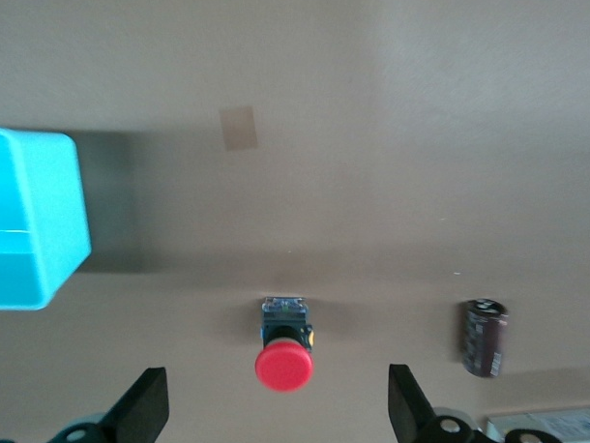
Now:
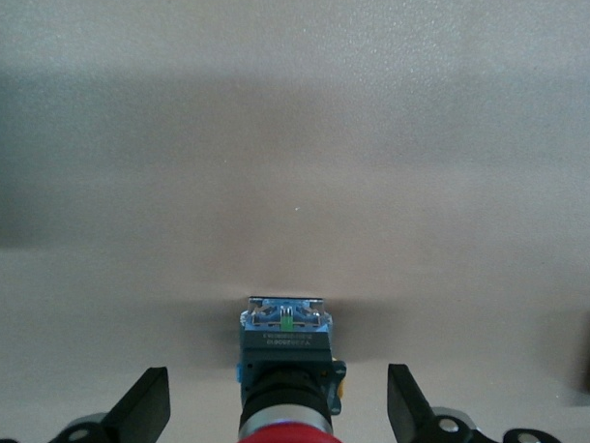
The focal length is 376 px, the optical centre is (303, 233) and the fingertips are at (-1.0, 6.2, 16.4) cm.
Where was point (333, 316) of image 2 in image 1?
[309, 307]
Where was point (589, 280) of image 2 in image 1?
[447, 286]
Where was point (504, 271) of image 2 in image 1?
[400, 282]
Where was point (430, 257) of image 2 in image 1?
[360, 275]
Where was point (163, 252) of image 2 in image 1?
[222, 274]
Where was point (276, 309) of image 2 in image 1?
[279, 302]
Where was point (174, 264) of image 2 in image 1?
[227, 280]
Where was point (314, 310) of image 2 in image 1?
[299, 303]
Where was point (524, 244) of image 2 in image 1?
[408, 267]
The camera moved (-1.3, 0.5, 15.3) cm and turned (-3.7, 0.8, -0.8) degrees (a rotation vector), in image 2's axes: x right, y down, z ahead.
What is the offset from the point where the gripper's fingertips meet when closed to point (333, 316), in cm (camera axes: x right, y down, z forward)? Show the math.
In image 1: (309, 307)
Lens distortion: small
Corrected for the turn = (309, 307) rotated by (3.7, -0.8, 0.8) degrees = (303, 282)
Parallax in y = 282 − 316 = -34 px
Pixels from centre = 282 − 233 = 49 px
Depth = (focal length × move down − pixels from centre × move ahead) ÷ parallax = (376 × 0.5 − 49 × 15.3) ÷ (-34) = (188 − 749.7) ÷ (-34) = -561.7 ÷ (-34) = 16.5 cm
Right of the camera = (x − centre x) × depth ÷ focal length = (333 − 303) × 16.5 ÷ 376 = 1.3 cm
Down from the camera = (y − centre y) × depth ÷ focal length = (316 − 233) × 16.5 ÷ 376 = 3.6 cm
Offset = (right, down, depth) − fingertips = (1.3, 3.6, 16.5) − (-1.0, 6.2, 16.4) = (2.3, -2.6, 0.1) cm
Between the fingers? no
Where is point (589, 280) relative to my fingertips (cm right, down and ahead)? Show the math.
In image 1: (447, 286)
Lens distortion: small
Corrected for the turn = (447, 286) rotated by (3.7, -0.8, 0.8) degrees = (439, 263)
Parallax in x = 439 − 589 = -150 px
Pixels from centre = 439 − 303 = 136 px
Depth = (focal length × move right − pixels from centre × move ahead) ÷ parallax = (376 × (-1.3) − 136 × 15.3) ÷ (-150) = (-488.8 − 2080.8) ÷ (-150) = -2569.6 ÷ (-150) = 17.1 cm
Right of the camera ≈ 13.2 cm
Down from the camera ≈ 2.1 cm
Offset = (right, down, depth) − fingertips = (13.2, 2.1, 17.1) − (-1.0, 6.2, 16.4) = (14.2, -4.1, 0.7) cm
Between the fingers? no
